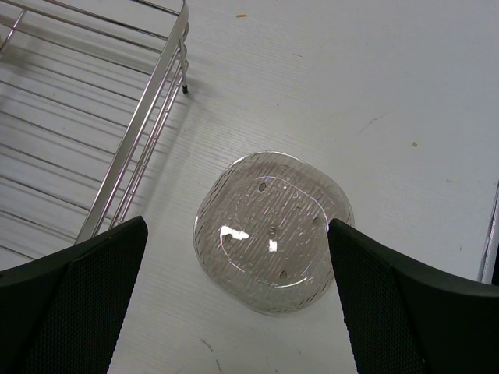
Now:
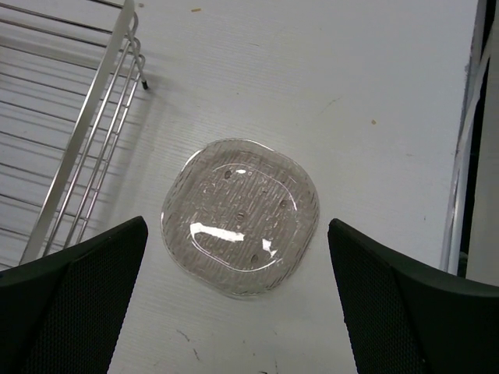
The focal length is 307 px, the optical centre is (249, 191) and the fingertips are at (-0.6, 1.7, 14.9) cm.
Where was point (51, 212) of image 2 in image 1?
[96, 215]
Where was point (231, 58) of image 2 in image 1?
[273, 67]
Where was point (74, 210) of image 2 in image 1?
[113, 213]
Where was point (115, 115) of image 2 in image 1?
[158, 120]
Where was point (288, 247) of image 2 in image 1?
[318, 266]
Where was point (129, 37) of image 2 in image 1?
[179, 44]
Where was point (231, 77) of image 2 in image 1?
[271, 87]
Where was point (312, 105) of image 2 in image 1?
[353, 122]
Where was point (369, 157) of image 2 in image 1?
[407, 180]
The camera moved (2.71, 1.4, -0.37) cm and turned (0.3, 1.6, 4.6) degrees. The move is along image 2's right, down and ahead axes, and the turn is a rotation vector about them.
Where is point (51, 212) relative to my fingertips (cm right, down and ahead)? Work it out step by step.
In image 1: (96, 215)
Lens distortion: small
Corrected for the turn = (96, 215) rotated by (-0.3, -1.6, -4.6) degrees = (88, 230)
Parallax in x = 88 - 51 = 37 px
Pixels from centre = 88 - 249 = -161 px
Depth = (focal length · move right - pixels from centre · move ahead) / parallax = (307 · 2.71 - (-161) · (-0.37)) / 37 = (831.97 - 59.57) / 37 = 772.4 / 37 = 20.9 cm
Right of the camera ≈ -13.7 cm
Down from the camera ≈ 1.4 cm
Offset = (right, down, depth) - fingertips = (-13.7, 1.4, 20.9) - (-0.6, 1.7, 14.9) = (-13.1, -0.3, 6.0) cm
Would closing now pinch that exact spot? no
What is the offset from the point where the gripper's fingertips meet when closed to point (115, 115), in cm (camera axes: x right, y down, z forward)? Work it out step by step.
In image 1: (158, 120)
Lens distortion: small
Corrected for the turn = (158, 120) rotated by (-0.3, -1.6, -4.6) degrees = (143, 129)
Parallax in x = 143 - 115 = 28 px
Pixels from centre = 143 - 249 = -106 px
Depth = (focal length · move right - pixels from centre · move ahead) / parallax = (307 · 2.71 - (-106) · (-0.37)) / 28 = (831.97 - 39.22) / 28 = 792.75 / 28 = 28.3 cm
Right of the camera ≈ -12.5 cm
Down from the camera ≈ -7.1 cm
Offset = (right, down, depth) - fingertips = (-12.5, -7.1, 28.3) - (-0.6, 1.7, 14.9) = (-11.9, -8.8, 13.4) cm
Would closing now pinch that exact spot? no
